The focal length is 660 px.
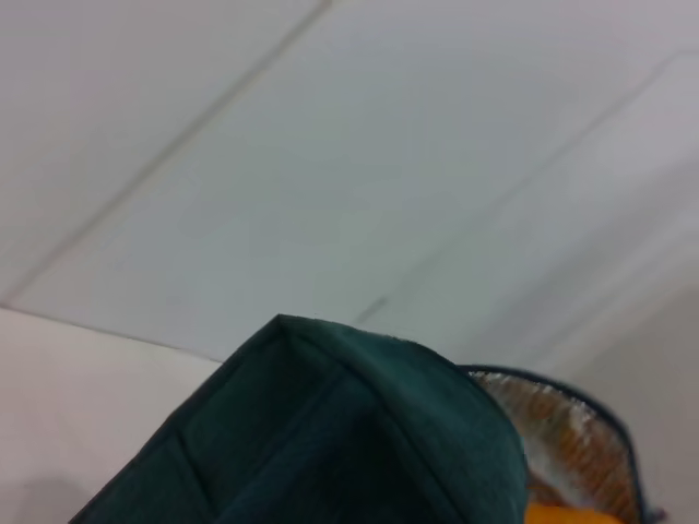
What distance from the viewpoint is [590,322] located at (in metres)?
1.397

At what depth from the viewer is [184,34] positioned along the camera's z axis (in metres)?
0.355

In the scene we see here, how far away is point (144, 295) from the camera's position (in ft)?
1.675

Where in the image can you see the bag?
[350, 436]

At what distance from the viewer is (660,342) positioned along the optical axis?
1.632 meters

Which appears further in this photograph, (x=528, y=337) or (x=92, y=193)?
(x=528, y=337)

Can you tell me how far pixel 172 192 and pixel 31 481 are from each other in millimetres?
191

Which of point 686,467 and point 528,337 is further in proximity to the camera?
point 686,467

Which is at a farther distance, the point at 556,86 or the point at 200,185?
the point at 556,86

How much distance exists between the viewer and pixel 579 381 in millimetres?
1669

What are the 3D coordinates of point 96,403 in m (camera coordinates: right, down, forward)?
(-0.166, 0.093, 0.452)

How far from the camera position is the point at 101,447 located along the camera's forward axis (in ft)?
1.393

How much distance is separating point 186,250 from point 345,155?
0.458 feet

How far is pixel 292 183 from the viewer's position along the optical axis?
0.500 meters

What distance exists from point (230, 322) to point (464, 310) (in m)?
0.417

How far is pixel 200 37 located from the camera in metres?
0.362

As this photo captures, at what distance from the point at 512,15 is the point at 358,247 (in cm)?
24.1

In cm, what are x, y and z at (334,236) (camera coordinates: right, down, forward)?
(-0.7, -2.6, 59.0)
